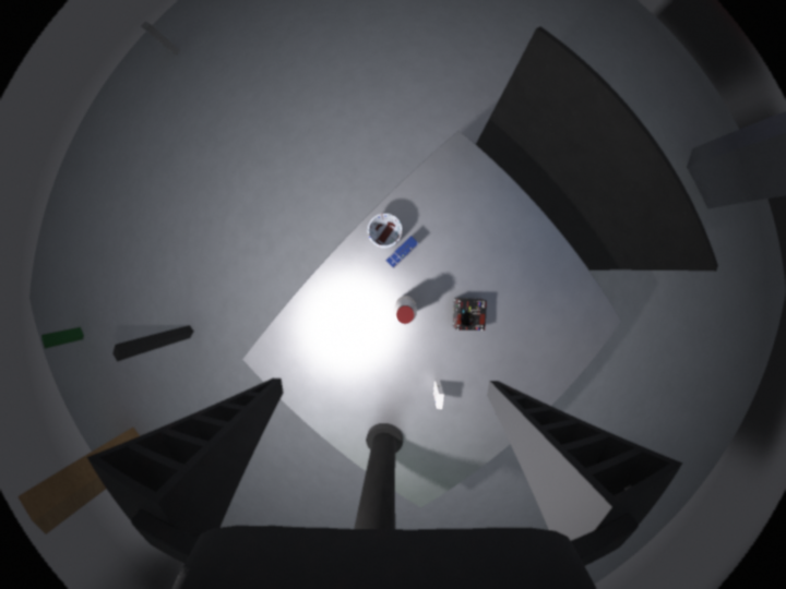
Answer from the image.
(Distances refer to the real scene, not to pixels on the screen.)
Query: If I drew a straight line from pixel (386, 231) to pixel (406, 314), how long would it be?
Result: 21.2 cm
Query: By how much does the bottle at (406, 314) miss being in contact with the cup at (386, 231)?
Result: 10.0 cm
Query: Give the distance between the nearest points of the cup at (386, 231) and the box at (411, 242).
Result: 0.8 cm
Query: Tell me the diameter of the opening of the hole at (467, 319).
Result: 3.0 cm
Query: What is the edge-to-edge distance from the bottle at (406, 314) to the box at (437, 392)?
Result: 16.0 cm
